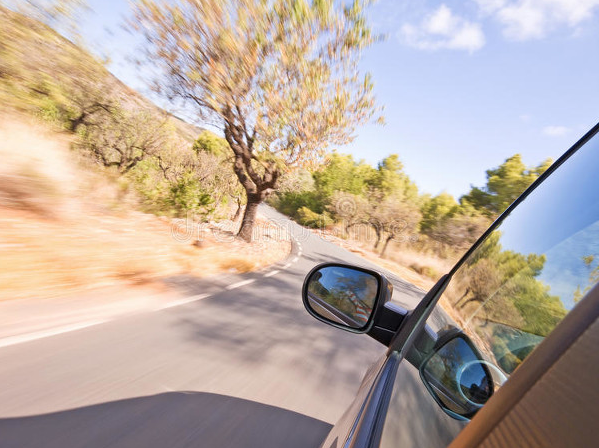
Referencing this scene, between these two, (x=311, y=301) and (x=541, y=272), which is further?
(x=311, y=301)

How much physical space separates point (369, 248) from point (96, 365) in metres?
23.5

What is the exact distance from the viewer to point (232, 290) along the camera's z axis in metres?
5.30

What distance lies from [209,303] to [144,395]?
7.27 feet

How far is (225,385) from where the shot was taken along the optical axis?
8.05 feet

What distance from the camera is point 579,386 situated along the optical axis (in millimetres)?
350

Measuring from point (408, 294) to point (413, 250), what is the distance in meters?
14.3

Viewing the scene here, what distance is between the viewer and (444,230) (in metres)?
19.0

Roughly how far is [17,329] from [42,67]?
6618mm

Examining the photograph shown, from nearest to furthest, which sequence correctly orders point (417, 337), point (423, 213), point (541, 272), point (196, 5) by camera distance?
point (541, 272) → point (417, 337) → point (196, 5) → point (423, 213)

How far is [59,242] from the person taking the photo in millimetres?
4960

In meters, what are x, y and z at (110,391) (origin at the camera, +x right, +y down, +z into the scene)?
(-1.49, 1.32, 2.12)

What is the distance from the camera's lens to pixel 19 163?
5.25 m

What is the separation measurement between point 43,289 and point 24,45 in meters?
5.73

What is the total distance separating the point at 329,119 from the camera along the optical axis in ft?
29.4

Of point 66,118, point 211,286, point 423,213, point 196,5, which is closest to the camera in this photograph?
point 211,286

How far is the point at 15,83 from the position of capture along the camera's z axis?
18.8ft

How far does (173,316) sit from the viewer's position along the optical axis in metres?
3.70

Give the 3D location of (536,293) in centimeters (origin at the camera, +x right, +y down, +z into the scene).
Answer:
(70, 21, 82)

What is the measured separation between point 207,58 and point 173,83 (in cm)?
177

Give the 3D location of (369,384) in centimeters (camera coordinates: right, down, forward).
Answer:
(34, 79, 135)

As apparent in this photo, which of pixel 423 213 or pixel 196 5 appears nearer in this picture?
pixel 196 5
